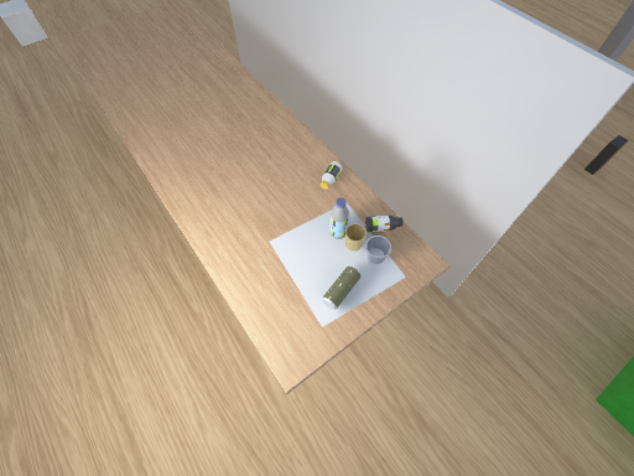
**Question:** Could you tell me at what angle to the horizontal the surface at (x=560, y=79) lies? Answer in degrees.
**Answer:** about 90 degrees

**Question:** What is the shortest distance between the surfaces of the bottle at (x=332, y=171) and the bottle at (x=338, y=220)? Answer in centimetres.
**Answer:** about 14.3 cm

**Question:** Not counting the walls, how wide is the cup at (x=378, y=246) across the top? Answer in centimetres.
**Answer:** about 7.0 cm

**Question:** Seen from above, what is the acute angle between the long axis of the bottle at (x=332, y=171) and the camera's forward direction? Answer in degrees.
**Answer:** about 26 degrees

